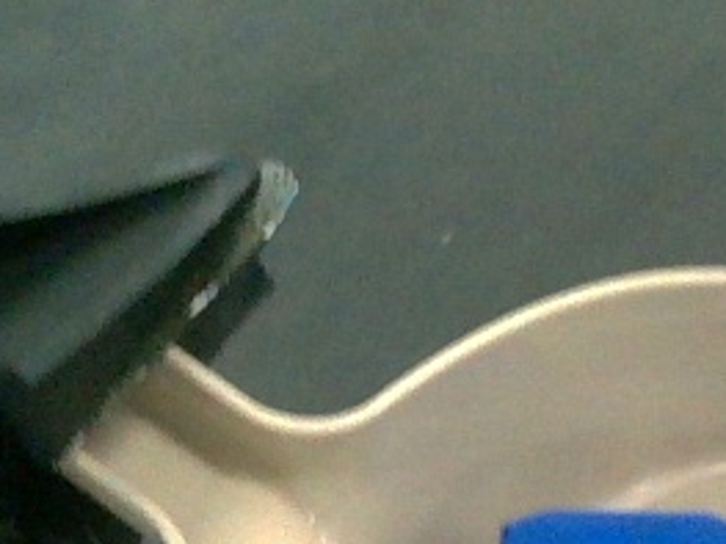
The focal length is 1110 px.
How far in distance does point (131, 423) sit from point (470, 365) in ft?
0.20

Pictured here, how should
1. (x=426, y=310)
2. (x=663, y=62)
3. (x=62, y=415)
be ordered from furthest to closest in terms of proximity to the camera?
(x=663, y=62), (x=426, y=310), (x=62, y=415)

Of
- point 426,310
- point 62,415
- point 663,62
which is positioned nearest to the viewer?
point 62,415

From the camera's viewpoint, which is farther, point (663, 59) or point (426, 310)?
point (663, 59)

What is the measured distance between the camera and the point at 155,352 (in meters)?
0.18

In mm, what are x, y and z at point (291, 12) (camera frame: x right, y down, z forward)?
(-39, -148, 658)

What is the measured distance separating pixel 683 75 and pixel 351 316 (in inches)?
7.88

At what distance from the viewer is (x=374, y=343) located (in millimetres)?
405

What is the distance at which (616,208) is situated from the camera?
44.3 cm

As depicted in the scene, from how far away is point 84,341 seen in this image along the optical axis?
170 mm

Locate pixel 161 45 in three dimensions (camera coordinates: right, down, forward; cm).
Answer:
(-11.7, -13.2, 68.1)

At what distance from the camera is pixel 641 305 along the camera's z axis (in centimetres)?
20.6

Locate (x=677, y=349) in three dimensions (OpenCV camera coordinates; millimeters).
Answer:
(62, 15, 212)

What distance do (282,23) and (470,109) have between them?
0.17 meters

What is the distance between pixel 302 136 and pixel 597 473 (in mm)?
356

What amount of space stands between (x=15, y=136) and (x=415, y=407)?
0.52 meters

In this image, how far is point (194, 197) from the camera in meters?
0.20

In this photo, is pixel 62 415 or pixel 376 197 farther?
pixel 376 197

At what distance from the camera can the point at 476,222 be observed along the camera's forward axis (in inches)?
17.66

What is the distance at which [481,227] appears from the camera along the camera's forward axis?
448 millimetres

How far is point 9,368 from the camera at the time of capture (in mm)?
159

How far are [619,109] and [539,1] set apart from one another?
119 mm
